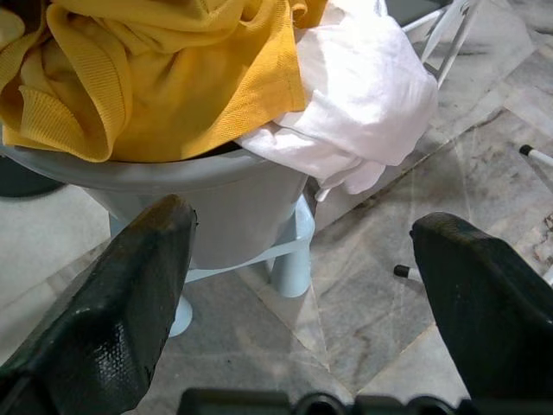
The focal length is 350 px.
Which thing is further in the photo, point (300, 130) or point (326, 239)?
point (326, 239)

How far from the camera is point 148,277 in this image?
6.8 cm

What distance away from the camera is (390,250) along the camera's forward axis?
32.99 inches

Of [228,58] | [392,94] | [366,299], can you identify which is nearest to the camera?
[228,58]

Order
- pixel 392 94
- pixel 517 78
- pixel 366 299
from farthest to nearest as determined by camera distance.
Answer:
pixel 517 78 → pixel 366 299 → pixel 392 94

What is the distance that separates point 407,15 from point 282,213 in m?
0.447

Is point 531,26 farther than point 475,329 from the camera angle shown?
Yes

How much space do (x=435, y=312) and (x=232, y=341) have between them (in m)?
0.697

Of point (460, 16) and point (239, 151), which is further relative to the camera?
point (460, 16)

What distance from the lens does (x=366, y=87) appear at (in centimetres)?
22.9

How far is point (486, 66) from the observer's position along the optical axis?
113.8 centimetres

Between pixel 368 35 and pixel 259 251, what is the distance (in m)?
0.306

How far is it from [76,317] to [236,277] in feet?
2.441

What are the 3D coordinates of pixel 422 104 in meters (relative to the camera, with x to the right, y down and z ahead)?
(0.105, -0.073, 0.249)

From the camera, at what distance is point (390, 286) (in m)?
0.798

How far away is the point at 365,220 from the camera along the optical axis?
0.871 m

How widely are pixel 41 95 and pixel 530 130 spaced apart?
1.221m

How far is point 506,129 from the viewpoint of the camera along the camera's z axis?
1022 mm

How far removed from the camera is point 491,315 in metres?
0.068

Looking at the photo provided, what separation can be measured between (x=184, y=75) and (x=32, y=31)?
0.247 feet

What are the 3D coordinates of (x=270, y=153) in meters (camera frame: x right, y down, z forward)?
(-0.003, -0.030, 0.203)

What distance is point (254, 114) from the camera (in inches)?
7.96

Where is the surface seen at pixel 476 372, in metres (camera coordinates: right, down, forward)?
(0.042, 0.035, 0.074)
